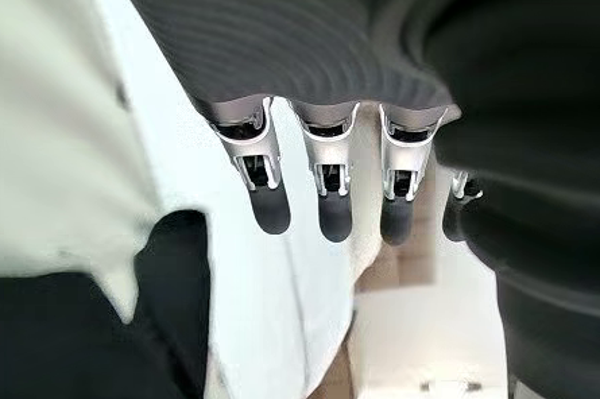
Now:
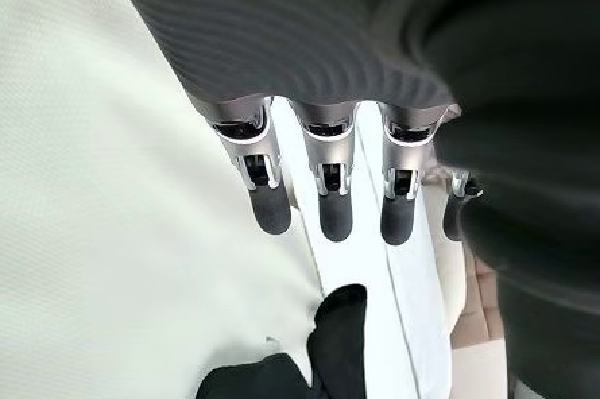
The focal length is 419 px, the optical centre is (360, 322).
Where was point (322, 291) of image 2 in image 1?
[160, 211]
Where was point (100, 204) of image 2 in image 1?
out of view
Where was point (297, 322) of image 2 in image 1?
[117, 239]
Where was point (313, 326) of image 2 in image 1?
[142, 246]
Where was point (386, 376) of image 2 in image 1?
[254, 309]
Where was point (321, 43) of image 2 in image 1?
on the gripper
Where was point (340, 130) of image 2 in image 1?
on the gripper
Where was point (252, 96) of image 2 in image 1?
on the gripper
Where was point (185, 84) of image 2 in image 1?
on the gripper
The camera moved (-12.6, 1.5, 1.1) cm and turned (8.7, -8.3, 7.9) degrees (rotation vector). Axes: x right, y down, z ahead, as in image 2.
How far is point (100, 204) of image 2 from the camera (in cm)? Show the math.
Match in image 1: out of view, so can't triangulate
Depth ≈ 25.7 cm
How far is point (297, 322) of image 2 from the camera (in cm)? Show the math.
Match in image 1: (117, 239)
Lens distortion: small
Without the rotation = (117, 239) rotated by (-8.7, 8.3, -7.9) degrees = (191, 334)
Shift in x = 191 − 297 = -106 px
Pixels from centre = 191 − 360 = -169 px
Depth = (focal length × move right − pixels from centre × move ahead) ÷ shift = (419 × (-12.6) − (-169) × 1.1) ÷ (-106) = (-5279.4 − (-185.9)) ÷ (-106) = -5093.5 ÷ (-106) = 48.1 cm
